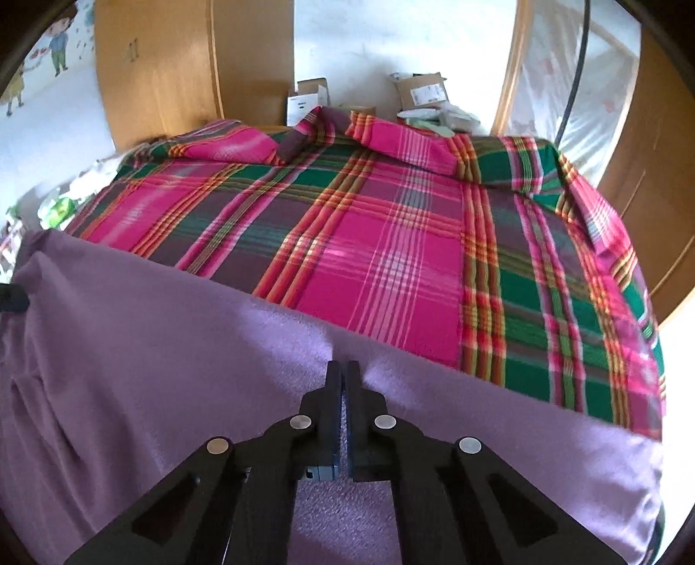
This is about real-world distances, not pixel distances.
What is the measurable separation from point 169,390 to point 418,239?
20.0 cm

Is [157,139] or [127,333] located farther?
[157,139]

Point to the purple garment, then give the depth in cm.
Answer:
(152, 347), 12.9 cm

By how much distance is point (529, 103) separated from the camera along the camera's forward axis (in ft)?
3.030

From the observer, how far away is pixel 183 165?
11.52 inches

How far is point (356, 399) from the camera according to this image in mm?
100

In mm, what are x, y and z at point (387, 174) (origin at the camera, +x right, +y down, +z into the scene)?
(45, -135, 269)

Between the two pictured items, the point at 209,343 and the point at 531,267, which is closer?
the point at 209,343

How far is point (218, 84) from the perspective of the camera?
0.605 metres

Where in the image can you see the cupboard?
(173, 65)

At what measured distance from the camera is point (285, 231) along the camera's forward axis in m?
0.202

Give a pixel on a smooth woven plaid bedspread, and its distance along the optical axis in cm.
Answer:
[391,243], 19.8 cm

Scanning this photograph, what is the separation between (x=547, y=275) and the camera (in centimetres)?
19.1

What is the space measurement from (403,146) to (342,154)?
7.7 centimetres

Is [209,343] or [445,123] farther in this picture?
[445,123]

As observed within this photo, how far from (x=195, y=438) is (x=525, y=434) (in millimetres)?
169

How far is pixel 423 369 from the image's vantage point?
12.8cm

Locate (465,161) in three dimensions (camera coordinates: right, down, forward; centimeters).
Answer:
(13.6, -15.5, 25.4)

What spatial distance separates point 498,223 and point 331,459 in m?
0.257

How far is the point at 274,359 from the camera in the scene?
0.430 ft
